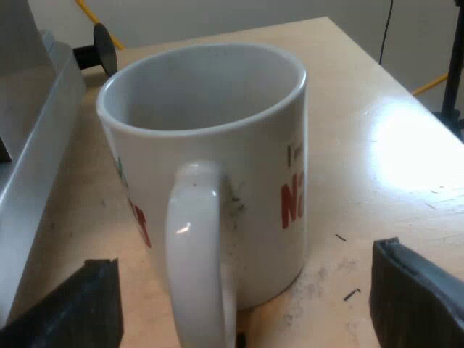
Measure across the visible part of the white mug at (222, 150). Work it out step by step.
Actual size ≈ 12.0 cm
Endpoints: (186, 48), (274, 295)
Size in pixels = √((274 − 186)² + (295 − 48)²) = 262 px
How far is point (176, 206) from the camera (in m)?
0.136
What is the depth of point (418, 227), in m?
0.234
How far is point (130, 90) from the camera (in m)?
0.190
